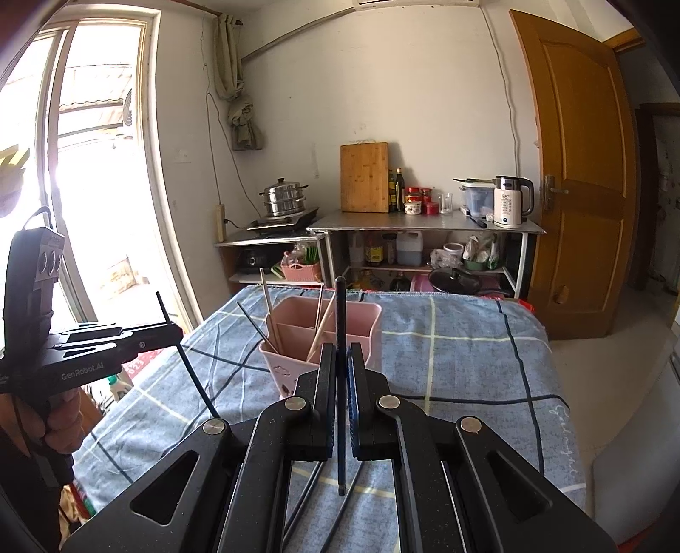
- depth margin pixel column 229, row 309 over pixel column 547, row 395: 39.0 cm.
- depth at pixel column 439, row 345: 44.2 cm.
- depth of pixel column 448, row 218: 128.1 cm.
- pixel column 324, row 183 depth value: 165.4 cm.
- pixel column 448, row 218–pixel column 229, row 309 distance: 115.8 cm.
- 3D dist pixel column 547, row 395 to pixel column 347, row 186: 153.0 cm.
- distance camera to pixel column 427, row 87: 117.0 cm.
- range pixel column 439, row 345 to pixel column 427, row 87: 152.5 cm.
